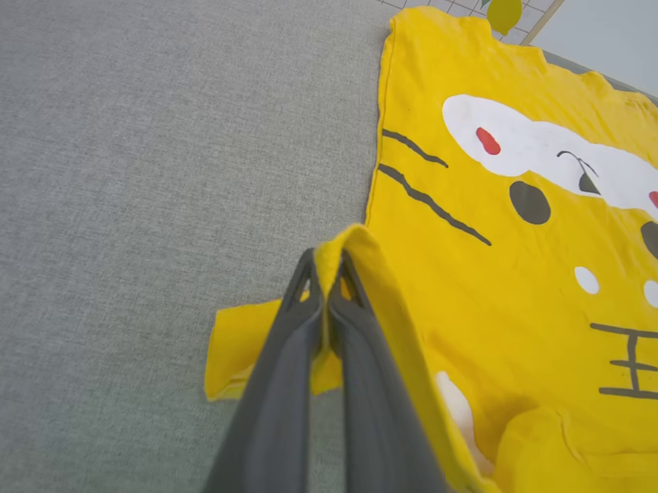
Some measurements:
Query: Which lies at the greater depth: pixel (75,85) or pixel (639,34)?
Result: pixel (639,34)
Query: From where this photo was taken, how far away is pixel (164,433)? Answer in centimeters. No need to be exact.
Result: 14
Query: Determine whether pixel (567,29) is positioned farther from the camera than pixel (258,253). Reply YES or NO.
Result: YES
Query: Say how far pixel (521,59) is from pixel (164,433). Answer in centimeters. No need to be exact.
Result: 41
